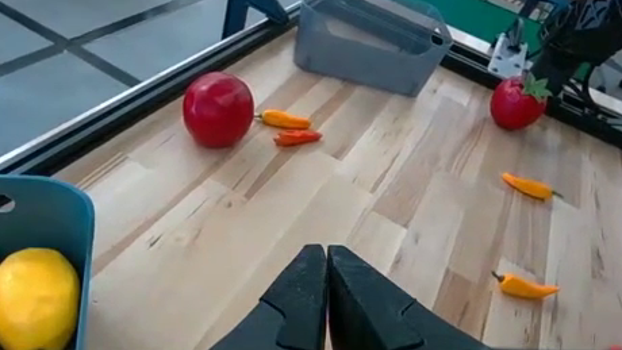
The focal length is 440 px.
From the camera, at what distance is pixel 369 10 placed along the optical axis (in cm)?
71.3

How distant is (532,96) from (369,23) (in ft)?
0.906

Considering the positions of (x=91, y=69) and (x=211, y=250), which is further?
(x=91, y=69)

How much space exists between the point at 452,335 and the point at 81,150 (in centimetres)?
38.1

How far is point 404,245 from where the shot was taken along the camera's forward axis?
39.7 centimetres

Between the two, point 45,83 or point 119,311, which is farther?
point 45,83

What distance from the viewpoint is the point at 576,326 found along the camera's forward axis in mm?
380

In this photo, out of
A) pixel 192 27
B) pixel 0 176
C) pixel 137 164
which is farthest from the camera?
pixel 192 27

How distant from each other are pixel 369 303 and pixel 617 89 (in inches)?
140.26

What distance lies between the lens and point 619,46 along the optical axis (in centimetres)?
57.2

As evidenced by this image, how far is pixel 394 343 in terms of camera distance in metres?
0.060

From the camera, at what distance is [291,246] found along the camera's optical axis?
1.189 feet

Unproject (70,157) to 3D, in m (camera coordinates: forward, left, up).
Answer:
(0.362, 0.205, 0.015)

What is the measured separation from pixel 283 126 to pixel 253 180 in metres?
0.091

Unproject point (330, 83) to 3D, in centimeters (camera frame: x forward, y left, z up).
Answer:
(57.4, -2.4, 11.8)

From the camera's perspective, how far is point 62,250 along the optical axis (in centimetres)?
26.6

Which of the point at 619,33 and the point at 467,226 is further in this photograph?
the point at 619,33

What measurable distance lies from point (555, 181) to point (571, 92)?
225 millimetres

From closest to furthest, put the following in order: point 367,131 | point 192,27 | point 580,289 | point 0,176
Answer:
point 0,176 → point 580,289 → point 367,131 → point 192,27

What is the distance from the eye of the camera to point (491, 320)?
14.20 inches

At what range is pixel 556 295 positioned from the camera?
40.1 cm

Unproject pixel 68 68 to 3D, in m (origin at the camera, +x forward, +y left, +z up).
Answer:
(1.874, 1.064, 0.468)
